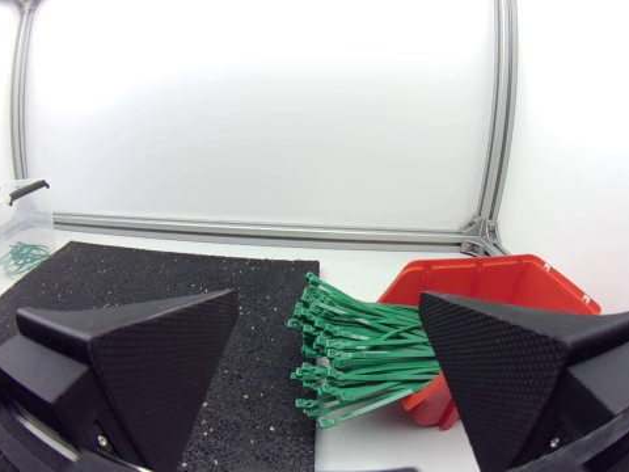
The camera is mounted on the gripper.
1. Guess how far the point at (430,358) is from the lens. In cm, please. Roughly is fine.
24
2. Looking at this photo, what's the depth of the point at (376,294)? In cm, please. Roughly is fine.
46
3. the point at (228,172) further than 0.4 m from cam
Yes
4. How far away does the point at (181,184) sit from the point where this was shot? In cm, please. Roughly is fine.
62
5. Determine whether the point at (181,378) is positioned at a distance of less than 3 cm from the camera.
No
